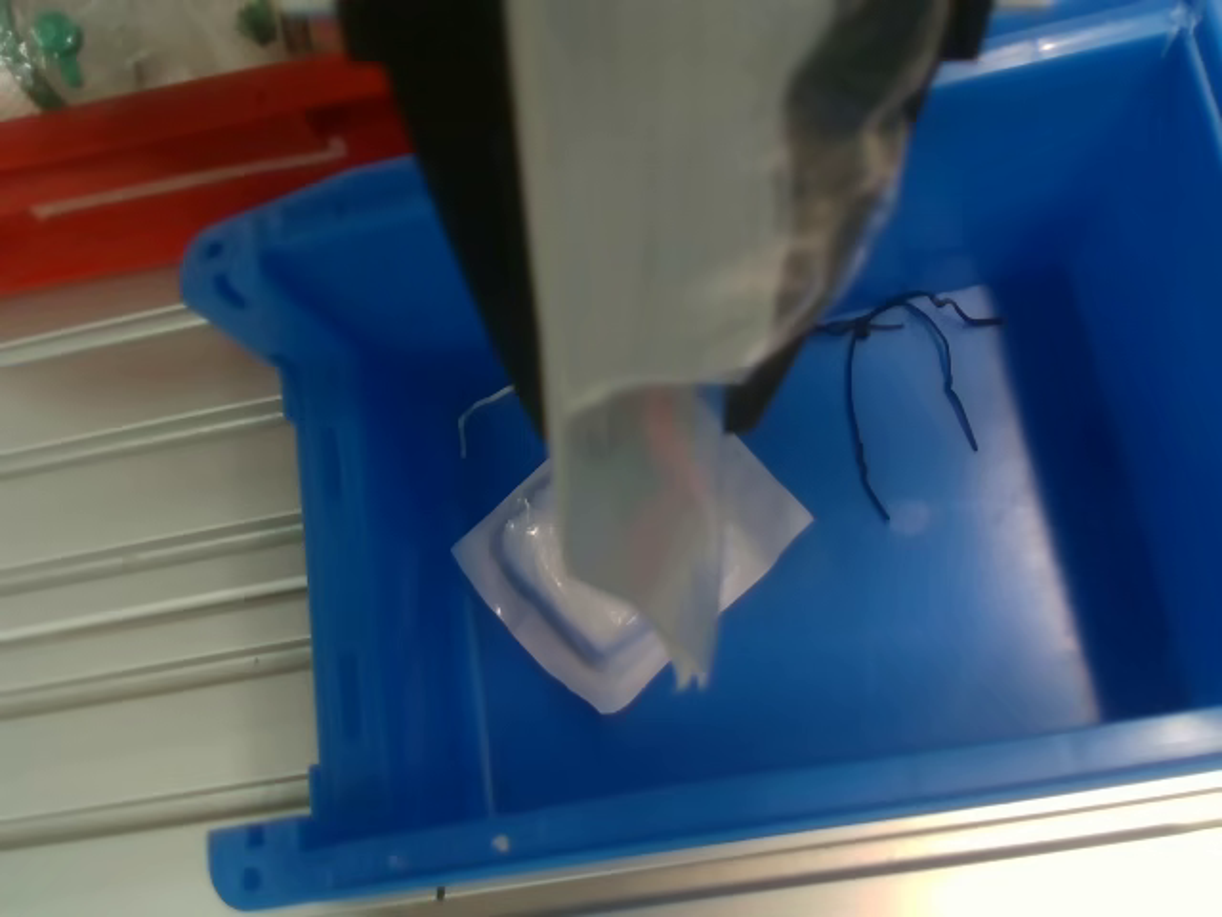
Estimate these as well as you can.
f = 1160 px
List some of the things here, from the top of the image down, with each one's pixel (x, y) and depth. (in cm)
1. green plastic part: [56, 35]; 37.6 cm
2. green plastic part: [16, 60]; 37.1 cm
3. red plastic bin: [94, 190]; 34.9 cm
4. black wire: [860, 329]; 35.1 cm
5. blue plastic bin: [1037, 610]; 32.3 cm
6. white plastic package: [590, 640]; 32.6 cm

